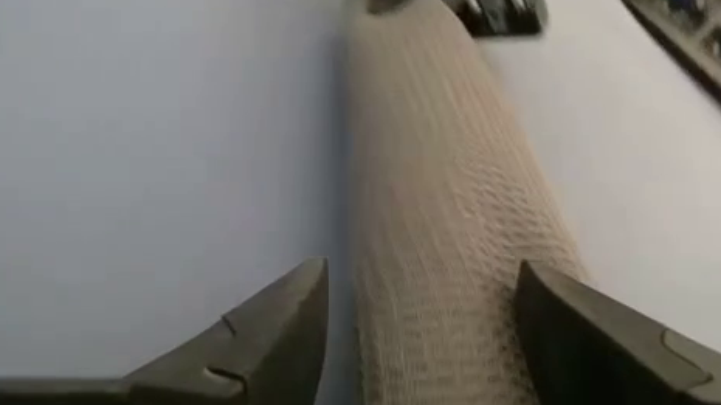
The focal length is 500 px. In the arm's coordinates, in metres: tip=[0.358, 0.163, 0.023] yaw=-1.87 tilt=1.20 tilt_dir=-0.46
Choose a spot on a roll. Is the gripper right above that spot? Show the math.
Roll: pixel (448, 281)
Spot straight below the gripper: (421, 284)
Offset right in the picture ~ 0.005 m
Offset up in the picture ~ 0.001 m
Picture right, in the arm's axes = (cos(yaw), sin(yaw)) = (cos(-1.87), sin(-1.87)) = (-0.295, -0.956)
Picture up, in the arm's axes = (-sin(yaw), cos(yaw)) = (0.956, -0.295)
Move = offset right * picture right + offset up * picture up = 0.005 * (-0.295, -0.956) + 0.001 * (0.956, -0.295) = (-0.001, -0.005) m
New position = tip + move = (0.358, 0.163) + (-0.001, -0.005) = (0.357, 0.158) m
Length of the move = sqrt((-0.001)**2 + (-0.005)**2) = 0.005 m
Lined up (within 0.02 m)? 0.005 < 0.02, so yes
